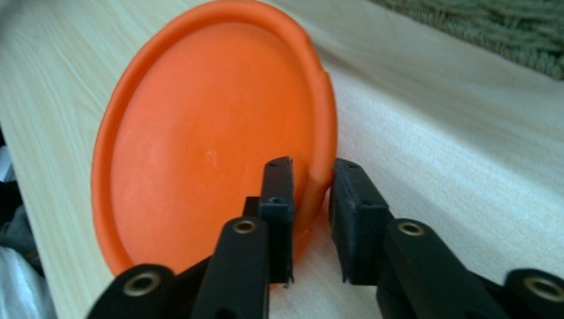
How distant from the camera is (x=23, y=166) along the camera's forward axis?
0.23 meters

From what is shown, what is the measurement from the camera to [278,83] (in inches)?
4.88

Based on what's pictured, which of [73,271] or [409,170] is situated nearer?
[409,170]

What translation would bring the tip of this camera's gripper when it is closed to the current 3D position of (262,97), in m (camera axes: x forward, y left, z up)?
(0.016, 0.017, 0.034)

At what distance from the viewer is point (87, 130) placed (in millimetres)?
213

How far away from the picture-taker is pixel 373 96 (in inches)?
5.60

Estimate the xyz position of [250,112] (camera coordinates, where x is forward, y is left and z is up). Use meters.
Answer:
(0.131, 0.014, 0.021)

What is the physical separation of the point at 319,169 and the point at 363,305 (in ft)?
0.20

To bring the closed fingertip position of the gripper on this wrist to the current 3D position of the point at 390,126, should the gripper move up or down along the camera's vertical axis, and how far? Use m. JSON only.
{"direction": "up", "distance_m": 0.022}

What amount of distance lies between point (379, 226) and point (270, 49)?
0.10 m

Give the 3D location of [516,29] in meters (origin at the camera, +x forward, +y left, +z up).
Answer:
(0.113, -0.092, 0.051)

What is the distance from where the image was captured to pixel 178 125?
0.509ft

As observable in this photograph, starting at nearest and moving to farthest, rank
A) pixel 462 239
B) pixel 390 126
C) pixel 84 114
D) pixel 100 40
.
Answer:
pixel 462 239 → pixel 390 126 → pixel 84 114 → pixel 100 40

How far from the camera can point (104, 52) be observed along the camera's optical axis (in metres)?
0.25

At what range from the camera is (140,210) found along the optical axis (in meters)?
0.15

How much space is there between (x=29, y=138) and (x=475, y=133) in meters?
0.31

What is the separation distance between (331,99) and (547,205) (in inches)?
3.41

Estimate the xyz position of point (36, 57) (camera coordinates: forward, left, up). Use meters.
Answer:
(0.288, 0.246, 0.102)

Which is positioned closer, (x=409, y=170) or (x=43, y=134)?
(x=409, y=170)

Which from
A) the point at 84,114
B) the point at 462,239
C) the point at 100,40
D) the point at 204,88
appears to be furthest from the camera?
the point at 100,40

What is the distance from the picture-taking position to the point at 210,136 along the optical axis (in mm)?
141

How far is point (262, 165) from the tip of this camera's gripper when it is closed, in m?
0.02

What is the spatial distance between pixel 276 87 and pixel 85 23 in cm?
26.4

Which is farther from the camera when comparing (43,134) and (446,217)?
(43,134)

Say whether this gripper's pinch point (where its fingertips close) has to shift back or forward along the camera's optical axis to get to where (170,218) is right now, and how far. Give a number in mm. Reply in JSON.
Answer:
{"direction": "forward", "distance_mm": 21}

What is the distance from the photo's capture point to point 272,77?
12.7cm

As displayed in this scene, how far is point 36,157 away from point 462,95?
289 millimetres
